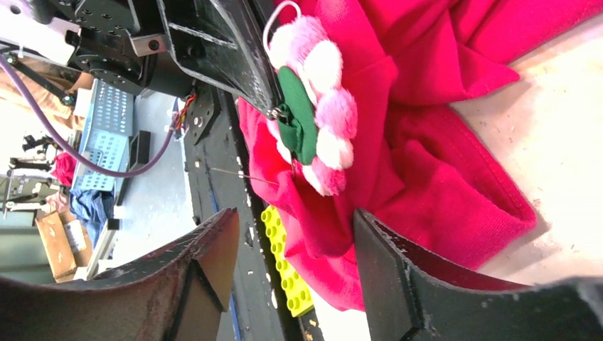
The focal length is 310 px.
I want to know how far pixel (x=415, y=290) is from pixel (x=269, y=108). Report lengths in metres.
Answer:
0.093
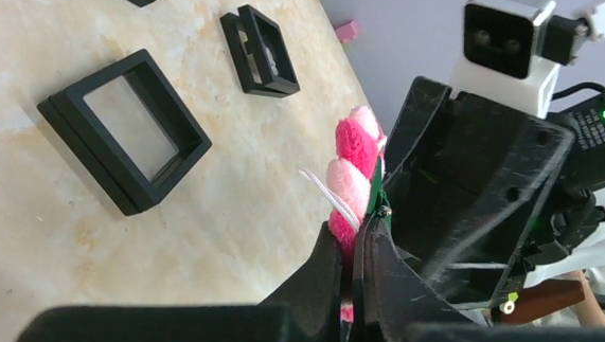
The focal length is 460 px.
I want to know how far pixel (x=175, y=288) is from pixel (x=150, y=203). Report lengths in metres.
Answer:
0.054
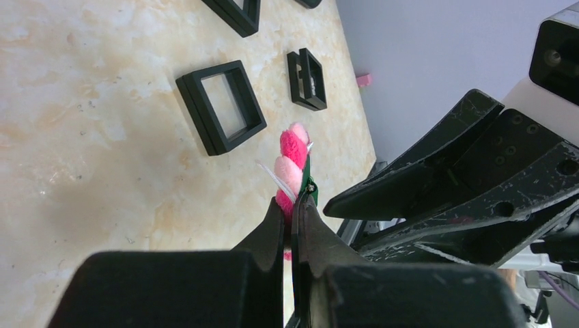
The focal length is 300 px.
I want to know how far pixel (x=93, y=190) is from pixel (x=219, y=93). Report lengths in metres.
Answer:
0.140
